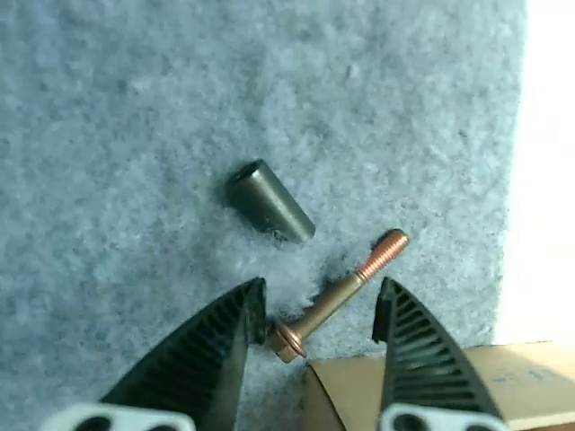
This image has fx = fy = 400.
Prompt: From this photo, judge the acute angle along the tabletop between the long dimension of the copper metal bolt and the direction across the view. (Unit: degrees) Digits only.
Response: 38

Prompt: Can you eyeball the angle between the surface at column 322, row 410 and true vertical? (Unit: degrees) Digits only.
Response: 4

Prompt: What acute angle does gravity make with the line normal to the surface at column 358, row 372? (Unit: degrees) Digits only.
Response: 89

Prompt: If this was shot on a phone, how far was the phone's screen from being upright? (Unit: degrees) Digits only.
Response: 68

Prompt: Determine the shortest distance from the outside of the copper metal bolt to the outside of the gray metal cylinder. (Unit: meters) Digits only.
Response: 0.028

